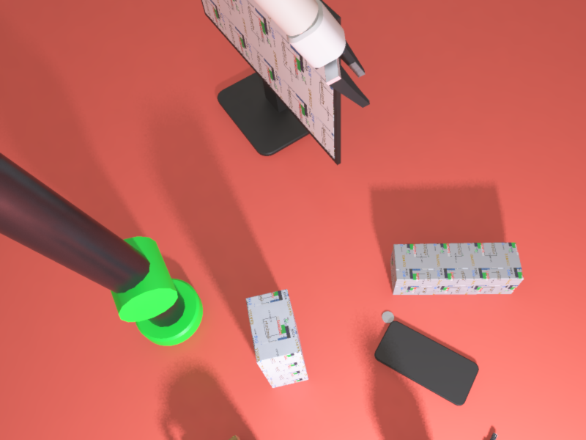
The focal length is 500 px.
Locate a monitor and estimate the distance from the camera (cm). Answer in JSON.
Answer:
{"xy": [279, 81], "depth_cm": 94.6}

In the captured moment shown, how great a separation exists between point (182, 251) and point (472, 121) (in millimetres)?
653

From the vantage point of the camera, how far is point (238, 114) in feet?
3.603

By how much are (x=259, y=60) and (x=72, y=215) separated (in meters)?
0.553

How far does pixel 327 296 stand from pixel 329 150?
0.263 metres

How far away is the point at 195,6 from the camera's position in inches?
51.23

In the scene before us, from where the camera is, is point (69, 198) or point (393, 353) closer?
point (393, 353)

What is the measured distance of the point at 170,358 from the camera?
86.0 cm

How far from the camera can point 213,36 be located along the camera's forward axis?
124.1cm

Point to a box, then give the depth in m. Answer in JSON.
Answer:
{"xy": [455, 268], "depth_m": 0.821}

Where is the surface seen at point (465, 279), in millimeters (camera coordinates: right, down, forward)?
(280, 96, 811)

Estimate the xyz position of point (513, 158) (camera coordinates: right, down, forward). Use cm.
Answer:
(44.0, -12.3, 99.8)

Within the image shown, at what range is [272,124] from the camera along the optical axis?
3.534ft

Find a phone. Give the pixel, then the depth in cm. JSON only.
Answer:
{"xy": [427, 363], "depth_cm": 81.3}

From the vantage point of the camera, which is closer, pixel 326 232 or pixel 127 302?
pixel 127 302

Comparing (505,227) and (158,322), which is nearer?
(158,322)

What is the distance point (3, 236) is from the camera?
3.308ft

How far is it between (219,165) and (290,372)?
478mm

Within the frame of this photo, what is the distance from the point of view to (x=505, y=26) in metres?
1.175

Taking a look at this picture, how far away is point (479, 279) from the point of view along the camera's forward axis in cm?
81.0
